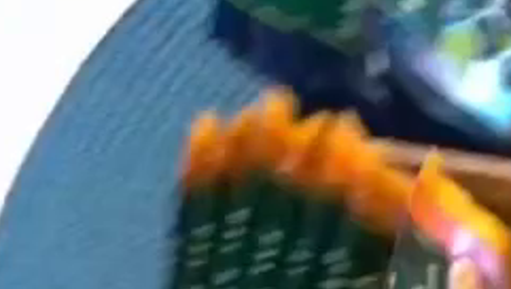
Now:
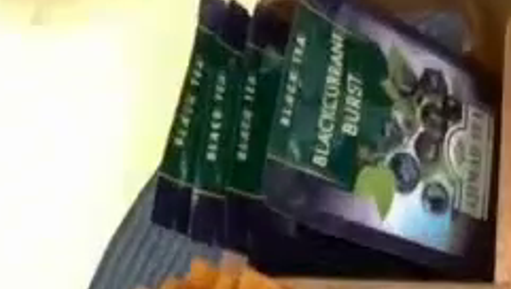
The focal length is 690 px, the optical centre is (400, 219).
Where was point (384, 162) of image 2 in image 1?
[470, 22]
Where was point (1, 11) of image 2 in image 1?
out of view
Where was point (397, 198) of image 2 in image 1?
[473, 65]
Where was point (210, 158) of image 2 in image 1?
out of view
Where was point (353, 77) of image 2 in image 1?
out of view
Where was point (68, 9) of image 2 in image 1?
out of view
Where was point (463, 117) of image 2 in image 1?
out of view
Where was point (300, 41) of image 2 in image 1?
out of view
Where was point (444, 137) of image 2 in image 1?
out of view
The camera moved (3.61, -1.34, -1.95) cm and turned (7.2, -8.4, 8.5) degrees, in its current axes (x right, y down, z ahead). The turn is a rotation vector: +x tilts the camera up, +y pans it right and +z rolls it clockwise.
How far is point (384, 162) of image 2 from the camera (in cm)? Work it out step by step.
Match in image 1: (470, 22)
Lens distortion: small
Without the rotation = (470, 22) rotated by (-7.2, 8.4, -8.5) degrees = (547, 94)
Shift in x = 547 - 384 = 163 px
Pixels from centre = 547 - 400 = 147 px
Depth = (focal length × move right - pixels from centre × move ahead) / shift = (690 × 3.61 - 147 × (-1.95)) / 163 = (2490.9 - (-286.65)) / 163 = 2777.55 / 163 = 17.0 cm
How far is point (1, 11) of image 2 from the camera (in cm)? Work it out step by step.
Match in image 1: out of view, so can't triangulate
Estimated depth ≈ 31.5 cm
